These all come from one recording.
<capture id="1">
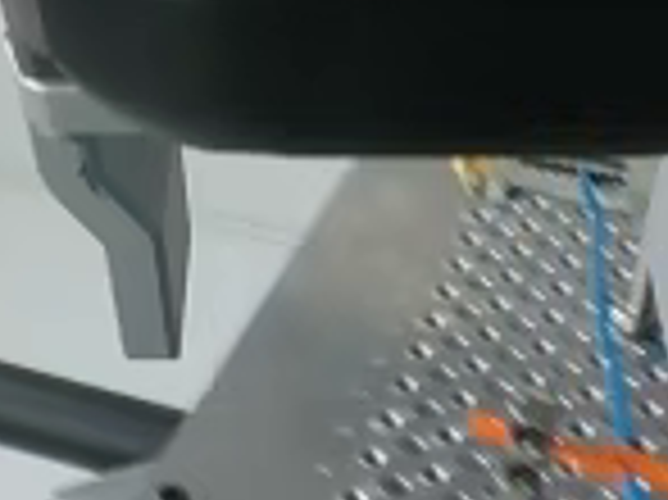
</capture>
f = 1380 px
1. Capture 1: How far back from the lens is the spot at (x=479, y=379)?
~47.6 cm
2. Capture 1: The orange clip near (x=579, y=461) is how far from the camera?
~44.4 cm
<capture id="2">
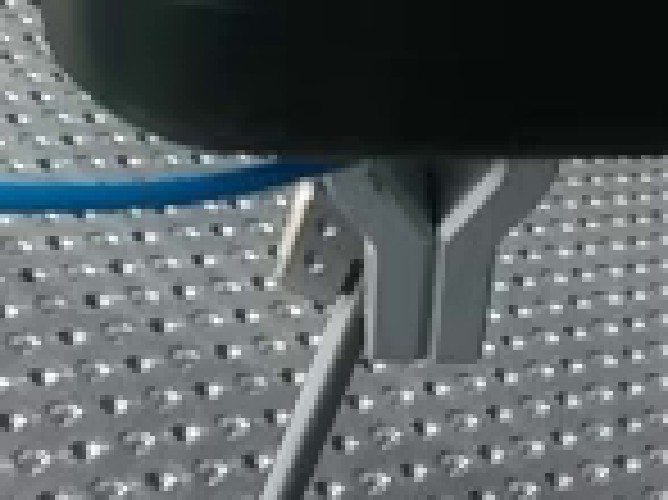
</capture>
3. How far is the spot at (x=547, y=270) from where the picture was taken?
~48.7 cm
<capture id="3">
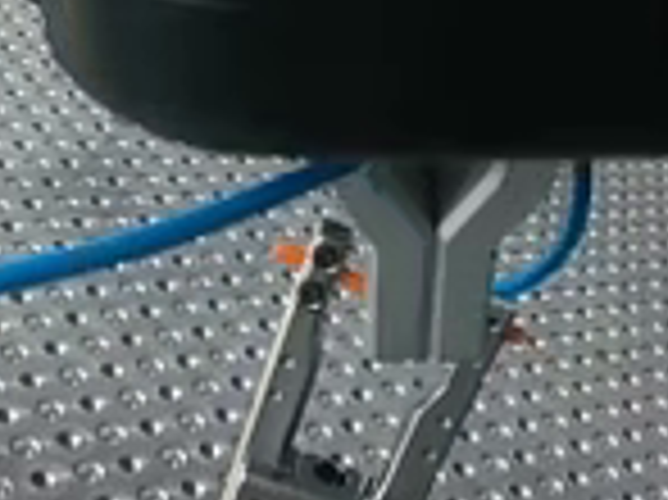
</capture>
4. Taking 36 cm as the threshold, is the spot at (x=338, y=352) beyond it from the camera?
Yep
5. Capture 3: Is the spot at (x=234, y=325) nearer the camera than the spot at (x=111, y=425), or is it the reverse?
The spot at (x=111, y=425)
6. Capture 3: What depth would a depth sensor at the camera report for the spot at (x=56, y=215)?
~51.6 cm
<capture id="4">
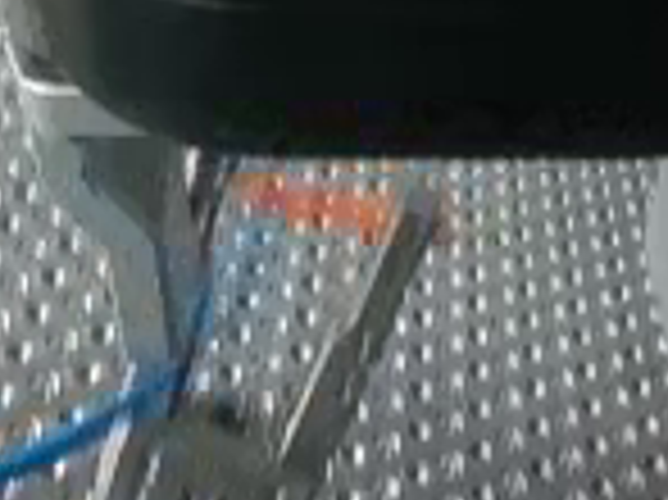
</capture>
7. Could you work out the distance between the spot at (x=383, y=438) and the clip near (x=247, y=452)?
~21.6 cm
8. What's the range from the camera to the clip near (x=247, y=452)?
~20.1 cm
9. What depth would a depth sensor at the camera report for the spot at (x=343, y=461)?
~39.7 cm
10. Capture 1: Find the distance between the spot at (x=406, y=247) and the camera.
~54.3 cm
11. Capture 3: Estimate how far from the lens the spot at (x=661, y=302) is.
~61.7 cm
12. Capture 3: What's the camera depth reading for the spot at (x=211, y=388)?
~45.9 cm
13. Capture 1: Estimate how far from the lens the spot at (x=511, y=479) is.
~43.4 cm
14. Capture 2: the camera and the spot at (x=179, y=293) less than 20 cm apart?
Nope
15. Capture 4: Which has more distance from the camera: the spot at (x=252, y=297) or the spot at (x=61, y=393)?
The spot at (x=252, y=297)
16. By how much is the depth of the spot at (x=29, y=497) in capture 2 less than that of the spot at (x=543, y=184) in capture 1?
27.3 cm
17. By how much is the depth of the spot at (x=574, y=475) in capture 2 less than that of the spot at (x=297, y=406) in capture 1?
6.3 cm
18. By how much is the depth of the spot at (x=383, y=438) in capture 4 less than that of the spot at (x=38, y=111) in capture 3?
17.0 cm
